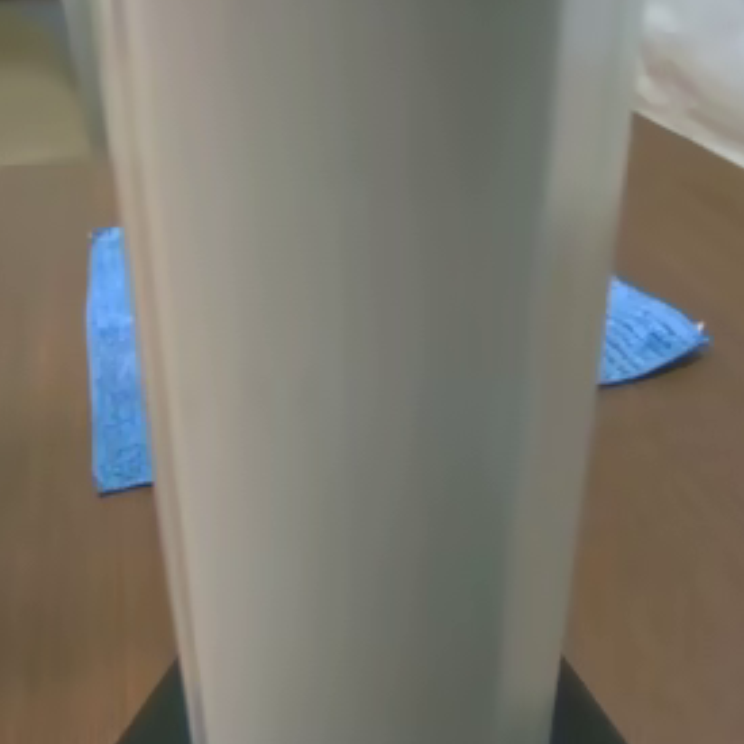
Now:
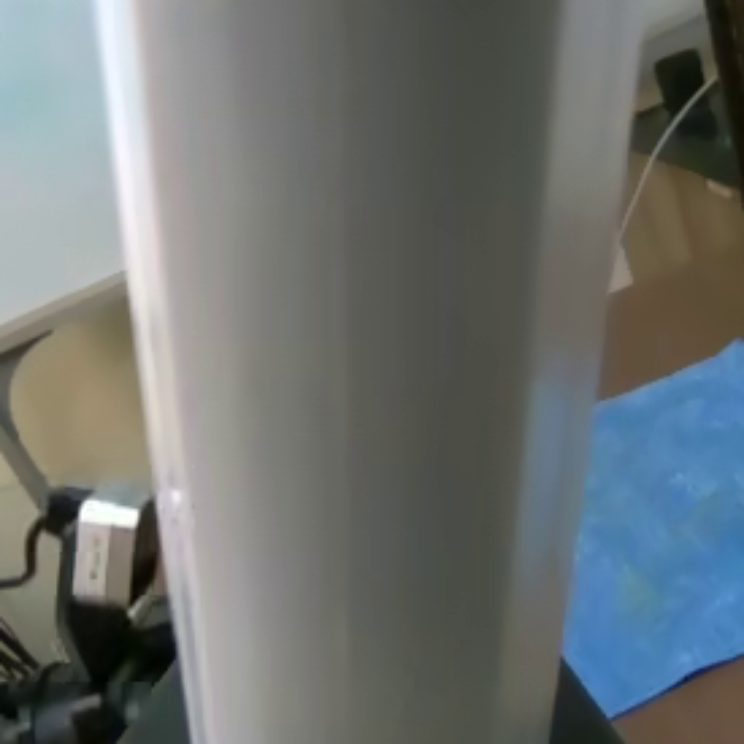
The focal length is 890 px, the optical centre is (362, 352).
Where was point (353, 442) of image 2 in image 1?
moved
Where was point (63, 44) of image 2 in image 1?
out of view
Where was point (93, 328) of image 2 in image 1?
out of view
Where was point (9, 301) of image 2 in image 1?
out of view
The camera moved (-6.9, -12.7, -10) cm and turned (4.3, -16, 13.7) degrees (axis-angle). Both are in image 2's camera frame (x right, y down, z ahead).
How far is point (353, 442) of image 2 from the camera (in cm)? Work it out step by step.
Match in image 1: it moved, so can't triangulate
Estimated depth ≈ 5.4 cm
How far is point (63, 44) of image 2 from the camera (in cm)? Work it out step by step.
Match in image 1: out of view, so can't triangulate
Estimated depth ≈ 135.2 cm
